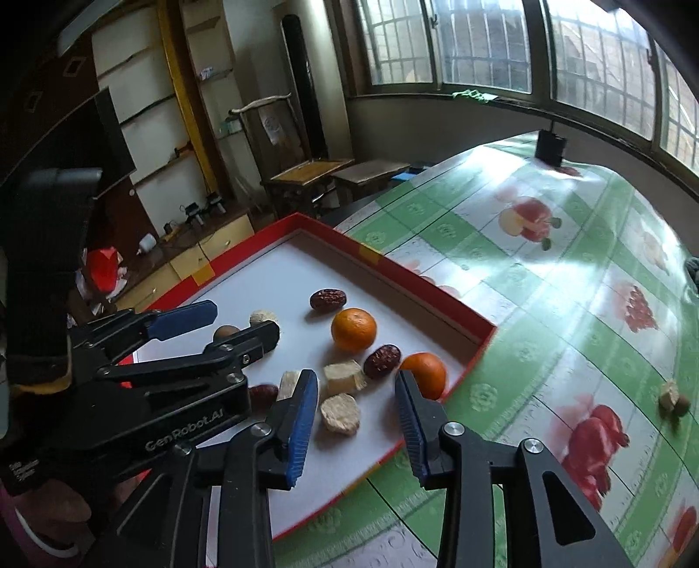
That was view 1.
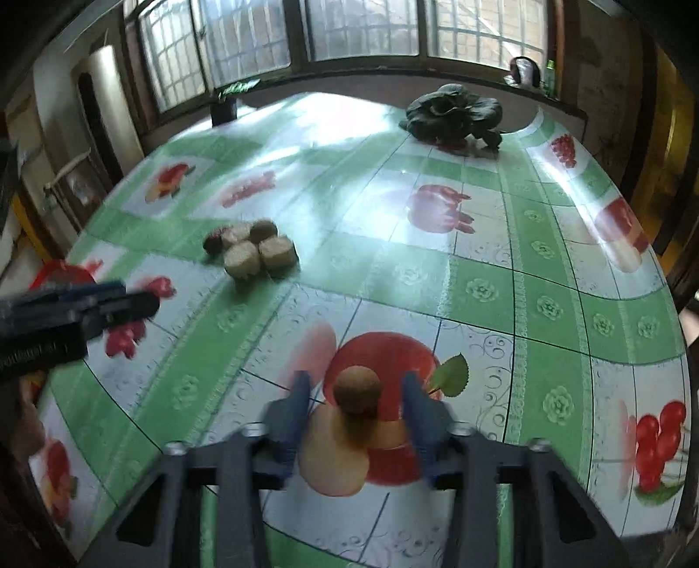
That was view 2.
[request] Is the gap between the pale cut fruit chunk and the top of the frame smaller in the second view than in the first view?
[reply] yes
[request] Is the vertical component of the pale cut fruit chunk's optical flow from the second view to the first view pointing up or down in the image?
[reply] down
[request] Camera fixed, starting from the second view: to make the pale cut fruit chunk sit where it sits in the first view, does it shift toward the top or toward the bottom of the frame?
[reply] toward the bottom
